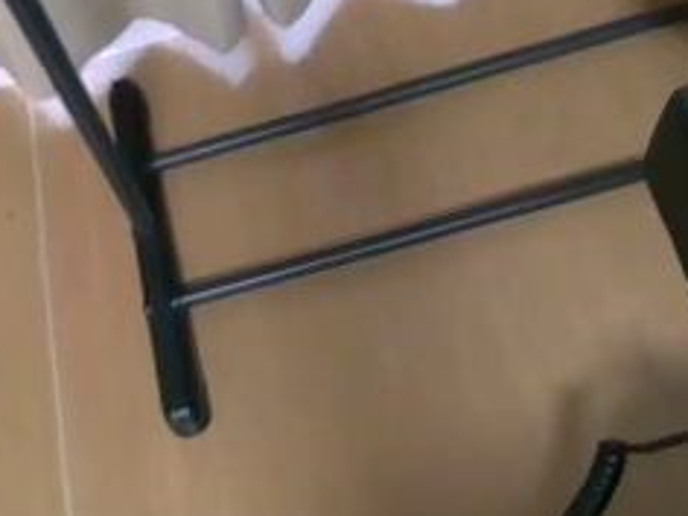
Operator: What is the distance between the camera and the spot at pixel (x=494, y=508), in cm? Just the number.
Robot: 80.6
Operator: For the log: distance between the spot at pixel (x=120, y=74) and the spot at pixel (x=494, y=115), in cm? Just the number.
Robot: 39.5
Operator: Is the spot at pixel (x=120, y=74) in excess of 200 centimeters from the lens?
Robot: No.
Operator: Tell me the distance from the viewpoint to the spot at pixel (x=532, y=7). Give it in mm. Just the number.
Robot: 987
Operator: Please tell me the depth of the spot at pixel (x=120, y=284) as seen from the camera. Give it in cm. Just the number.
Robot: 92.0
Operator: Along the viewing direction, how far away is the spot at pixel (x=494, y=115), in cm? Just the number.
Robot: 94.3
